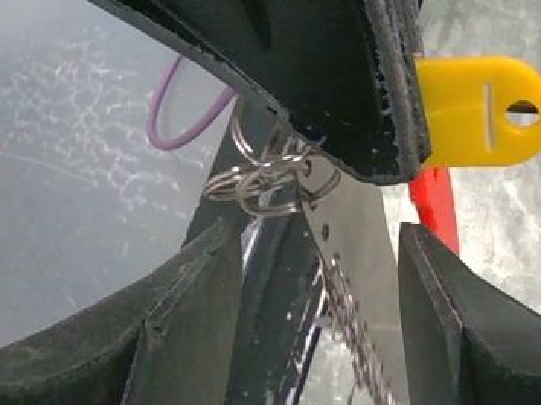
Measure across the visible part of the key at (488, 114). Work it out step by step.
Actual size ≈ 2.1 cm
Edge pixels: (487, 56), (490, 166)
Size in pixels = √((490 - 487)² + (166 - 56)²) = 110 px
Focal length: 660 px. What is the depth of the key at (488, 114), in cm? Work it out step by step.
Distance from the camera = focal length · actual size / size in pixels = 660 · 2.1 / 110 = 12.6 cm
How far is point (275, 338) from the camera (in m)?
0.416
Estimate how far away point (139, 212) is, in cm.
49.5
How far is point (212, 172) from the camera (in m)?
0.484
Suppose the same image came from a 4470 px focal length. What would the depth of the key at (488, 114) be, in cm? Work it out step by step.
Distance from the camera = focal length · actual size / size in pixels = 4470 · 2.1 / 110 = 85.3 cm
